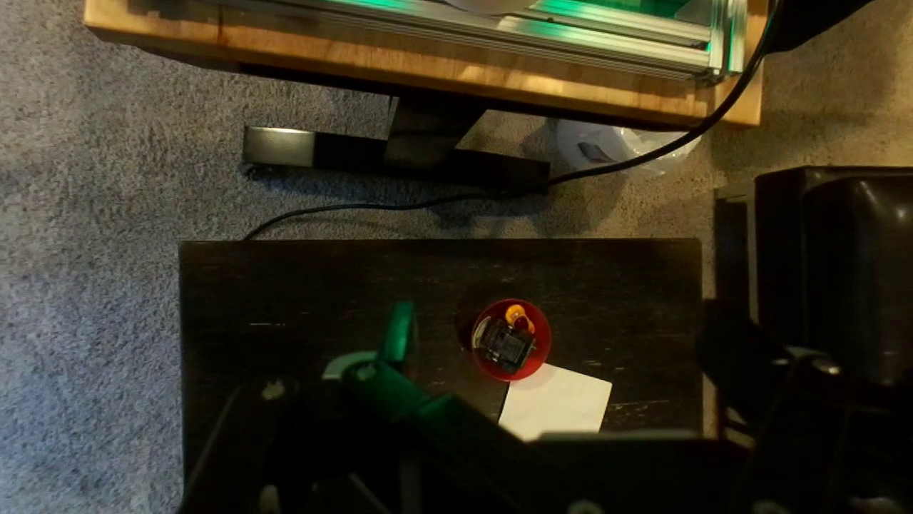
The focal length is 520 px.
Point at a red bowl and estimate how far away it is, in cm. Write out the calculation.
Pixel: (541, 350)
Edges: (478, 365), (541, 312)
Size in the image = √((541 − 478)² + (365 − 312)²) = 82 px
Physical size ≈ 12.3 cm
Depth = focal length × physical size ÷ size in the image = 520 × 12.3 ÷ 82 = 78.0 cm
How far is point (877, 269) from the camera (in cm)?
91.7
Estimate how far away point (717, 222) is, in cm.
128.2
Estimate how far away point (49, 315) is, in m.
1.082
